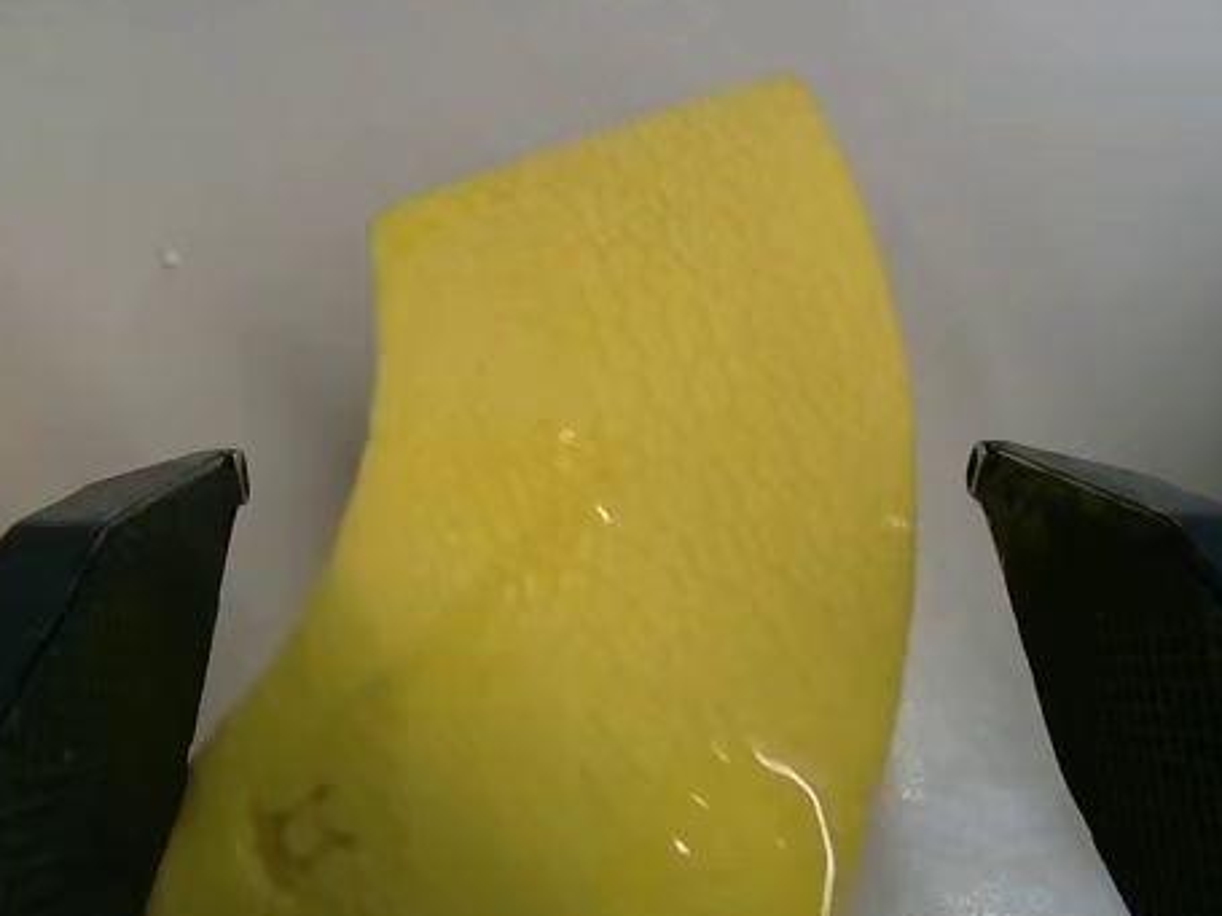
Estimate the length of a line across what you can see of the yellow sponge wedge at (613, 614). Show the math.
Actual size ≈ 5.0 cm
Opposite edges: (344, 527), (893, 706)
Size in pixels = √((893 − 344)² + (706 − 527)²) = 577 px
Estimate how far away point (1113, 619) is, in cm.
7.8
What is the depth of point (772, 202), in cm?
11.1
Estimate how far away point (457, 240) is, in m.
0.109
